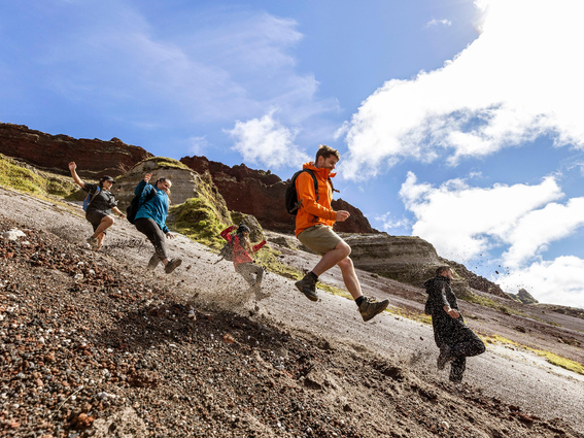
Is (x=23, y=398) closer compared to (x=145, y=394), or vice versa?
(x=23, y=398)

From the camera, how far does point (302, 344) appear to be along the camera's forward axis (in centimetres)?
549

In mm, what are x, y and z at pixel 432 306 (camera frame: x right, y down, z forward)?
(3142, 1959, 6963)

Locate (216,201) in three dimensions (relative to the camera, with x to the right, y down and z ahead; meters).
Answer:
(-7.28, -1.67, 33.96)

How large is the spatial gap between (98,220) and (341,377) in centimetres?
757

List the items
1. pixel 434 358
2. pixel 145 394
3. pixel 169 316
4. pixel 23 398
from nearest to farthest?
1. pixel 23 398
2. pixel 145 394
3. pixel 169 316
4. pixel 434 358

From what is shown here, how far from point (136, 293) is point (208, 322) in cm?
126

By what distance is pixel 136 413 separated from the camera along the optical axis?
2.71 meters

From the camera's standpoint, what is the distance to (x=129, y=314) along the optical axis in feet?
14.5

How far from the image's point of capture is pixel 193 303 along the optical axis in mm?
5850

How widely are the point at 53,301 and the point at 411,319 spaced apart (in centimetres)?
1433

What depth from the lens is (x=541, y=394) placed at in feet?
23.4

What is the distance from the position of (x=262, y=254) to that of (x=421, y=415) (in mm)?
17974

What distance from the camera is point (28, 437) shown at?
2.20 meters

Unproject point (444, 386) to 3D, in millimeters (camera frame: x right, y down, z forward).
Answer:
(2916, 3198, 5898)

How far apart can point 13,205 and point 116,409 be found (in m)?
13.0

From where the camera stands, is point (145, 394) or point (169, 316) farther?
point (169, 316)

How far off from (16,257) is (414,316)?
16.1 meters

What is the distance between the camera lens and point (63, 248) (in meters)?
6.18

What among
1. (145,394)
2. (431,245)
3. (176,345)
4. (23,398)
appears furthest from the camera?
(431,245)

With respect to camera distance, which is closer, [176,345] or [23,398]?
[23,398]

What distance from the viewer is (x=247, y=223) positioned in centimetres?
2595

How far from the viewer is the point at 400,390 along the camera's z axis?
4.79m
